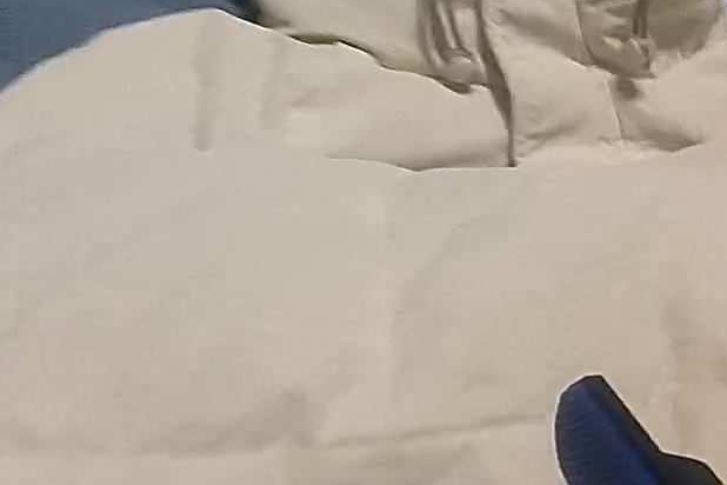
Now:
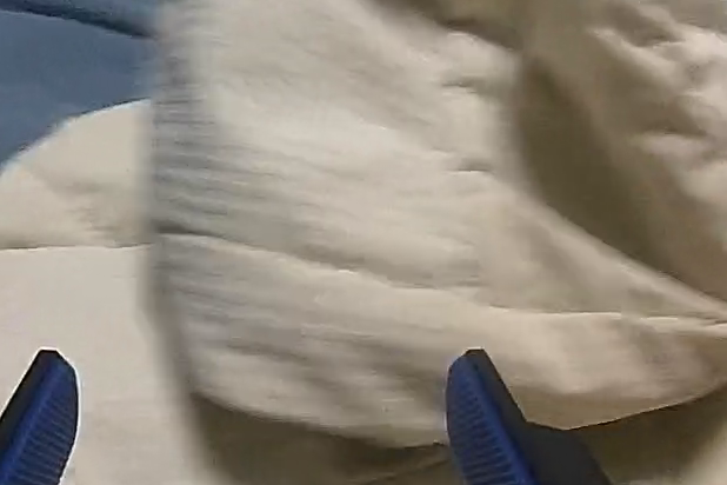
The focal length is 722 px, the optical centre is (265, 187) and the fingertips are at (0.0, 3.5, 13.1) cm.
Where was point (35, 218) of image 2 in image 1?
[65, 116]
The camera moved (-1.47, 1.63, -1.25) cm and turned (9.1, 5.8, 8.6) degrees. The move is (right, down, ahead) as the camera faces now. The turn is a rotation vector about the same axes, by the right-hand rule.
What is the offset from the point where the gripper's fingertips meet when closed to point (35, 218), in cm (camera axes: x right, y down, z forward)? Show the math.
In image 1: (65, 116)
Lens distortion: small
Without the rotation = (65, 116) rotated by (-9.1, -5.8, -8.6) degrees = (-16, 268)
Shift in x = -16 − 35 = -51 px
Pixels from centre = -16 − 265 = -281 px
Depth = (focal length × move right − pixels from centre × move ahead) / shift = (722 × (-1.47) − (-281) × (-1.25)) / (-51) = (-1061.34 − 351.25) / (-51) = -1412.59 / (-51) = 27.7 cm
Right of the camera ≈ -9.1 cm
Down from the camera ≈ 1.2 cm
From the fingertips = (right, down, depth) − fingertips = (-9.1, 1.2, 27.7) − (0.0, 3.5, 13.1) = (-9.1, -2.3, 14.6) cm
Between the fingers? no
